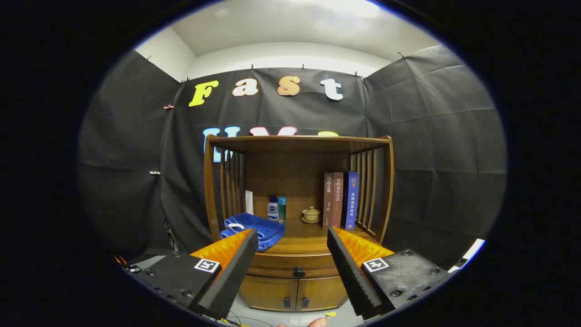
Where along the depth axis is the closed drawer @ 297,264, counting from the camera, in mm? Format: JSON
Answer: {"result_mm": 375}
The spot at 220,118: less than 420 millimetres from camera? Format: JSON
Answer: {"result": false}
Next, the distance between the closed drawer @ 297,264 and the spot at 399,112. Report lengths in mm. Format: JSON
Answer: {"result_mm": 1240}
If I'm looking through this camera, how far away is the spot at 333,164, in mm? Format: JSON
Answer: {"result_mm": 740}
